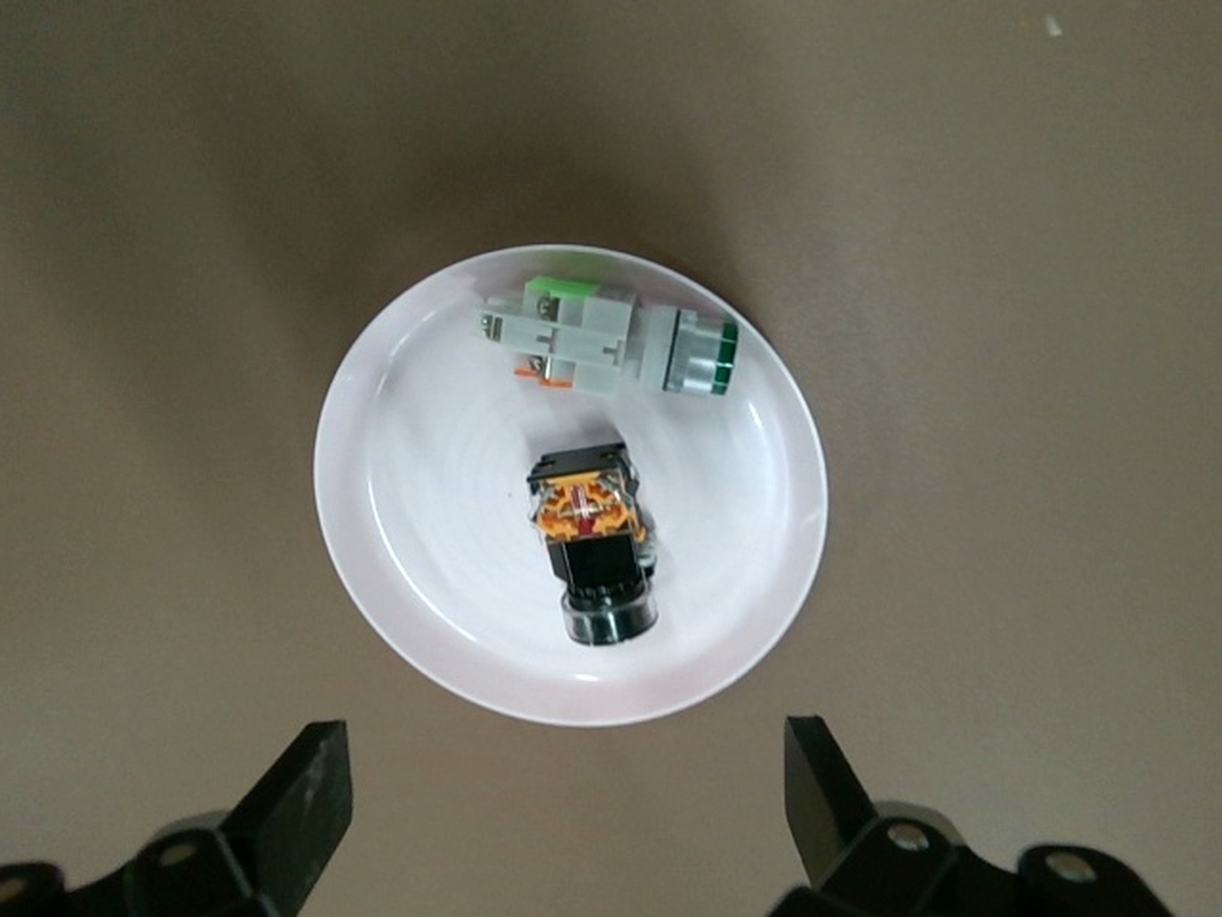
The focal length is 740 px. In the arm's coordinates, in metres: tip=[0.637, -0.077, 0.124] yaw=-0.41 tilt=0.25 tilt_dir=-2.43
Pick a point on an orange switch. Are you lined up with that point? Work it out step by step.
Orange switch: at (594, 526)
Spot straight below the gripper: (610, 543)
Error right in the picture ≈ -0.006 m
Error up in the picture ≈ 0.006 m
Picture right, in the arm's axes = (cos(yaw), sin(yaw)) = (cos(-0.41), sin(-0.41)) = (0.917, -0.399)
Picture up, in the arm's axes = (-sin(yaw), cos(yaw)) = (0.399, 0.917)
Move = error right * picture right + error up * picture up = -0.006 * (0.917, -0.399) + 0.006 * (0.399, 0.917) = (-0.003, 0.008) m
Target = tip + move = (0.637, -0.077) + (-0.003, 0.008) = (0.634, -0.069) m
Length of the move = sqrt((-0.003)^2 + 0.008^2) = 0.009 m
Lined up (within 0.02 m)? 0.009 < 0.02, so yes
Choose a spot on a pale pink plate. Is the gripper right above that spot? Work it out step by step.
Pale pink plate: at (373, 505)
Spot straight below the gripper: (610, 543)
Error right in the picture ≈ -0.094 m
Error up in the picture ≈ 0.001 m
Picture right, in the arm's axes = (cos(yaw), sin(yaw)) = (cos(-0.41), sin(-0.41)) = (0.917, -0.399)
Picture up, in the arm's axes = (-sin(yaw), cos(yaw)) = (0.399, 0.917)
Move = error right * picture right + error up * picture up = -0.094 * (0.917, -0.399) + 0.001 * (0.399, 0.917) = (-0.086, 0.038) m
Target = tip + move = (0.637, -0.077) + (-0.086, 0.038) = (0.551, -0.039) m
Length of the move = sqrt((-0.086)^2 + 0.038^2) = 0.094 m
Lined up (within 0.02 m)? 0.094 >= 0.02, so no
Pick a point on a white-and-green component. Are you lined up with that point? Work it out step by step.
White-and-green component: at (611, 344)
Spot straight below the gripper: (610, 543)
Error right in the picture ≈ 0.002 m
Error up in the picture ≈ 0.070 m
Picture right, in the arm's axes = (cos(yaw), sin(yaw)) = (cos(-0.41), sin(-0.41)) = (0.917, -0.399)
Picture up, in the arm's axes = (-sin(yaw), cos(yaw)) = (0.399, 0.917)
Move = error right * picture right + error up * picture up = 0.002 * (0.917, -0.399) + 0.070 * (0.399, 0.917) = (0.030, 0.063) m
Target = tip + move = (0.637, -0.077) + (0.030, 0.063) = (0.667, -0.014) m
Length of the move = sqrt(0.030^2 + 0.063^2) = 0.070 m
Lined up (within 0.02 m)? 0.070 >= 0.02, so no
